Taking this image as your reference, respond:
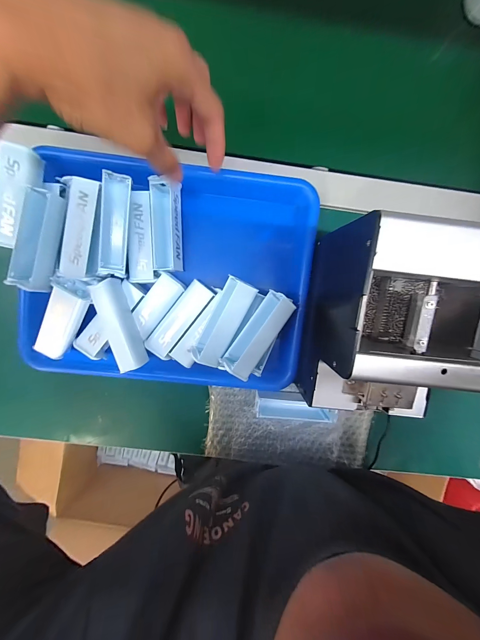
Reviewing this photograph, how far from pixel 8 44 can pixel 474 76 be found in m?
0.55

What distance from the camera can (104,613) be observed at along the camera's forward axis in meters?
0.14

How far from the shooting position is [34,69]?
11.7 cm

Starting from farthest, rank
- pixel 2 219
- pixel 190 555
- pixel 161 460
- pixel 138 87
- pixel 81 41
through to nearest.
1. pixel 161 460
2. pixel 2 219
3. pixel 190 555
4. pixel 138 87
5. pixel 81 41

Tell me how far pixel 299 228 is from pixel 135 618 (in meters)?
0.34

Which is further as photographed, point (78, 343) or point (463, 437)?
point (463, 437)

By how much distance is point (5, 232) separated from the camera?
248 mm

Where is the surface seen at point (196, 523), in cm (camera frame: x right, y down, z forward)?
(-3.7, 17.5, 20.9)

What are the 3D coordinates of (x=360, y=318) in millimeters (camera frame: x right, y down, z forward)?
(89, -1, 179)

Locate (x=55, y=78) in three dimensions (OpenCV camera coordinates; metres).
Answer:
(-0.094, -0.122, 0.124)

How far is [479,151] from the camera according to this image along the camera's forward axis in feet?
1.24

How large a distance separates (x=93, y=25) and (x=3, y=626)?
0.990ft

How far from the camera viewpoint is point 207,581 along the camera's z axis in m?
0.17

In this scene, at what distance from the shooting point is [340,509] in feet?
0.71

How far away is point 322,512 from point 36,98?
0.35 m

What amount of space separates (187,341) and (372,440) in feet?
0.96

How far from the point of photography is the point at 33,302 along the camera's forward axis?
0.29 metres

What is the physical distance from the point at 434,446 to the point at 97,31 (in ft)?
1.71

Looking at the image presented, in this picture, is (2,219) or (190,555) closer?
(190,555)

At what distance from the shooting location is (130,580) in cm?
15.6

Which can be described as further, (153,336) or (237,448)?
(237,448)

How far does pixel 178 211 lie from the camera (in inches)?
11.06

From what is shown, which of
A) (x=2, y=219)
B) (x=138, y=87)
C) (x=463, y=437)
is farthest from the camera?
(x=463, y=437)
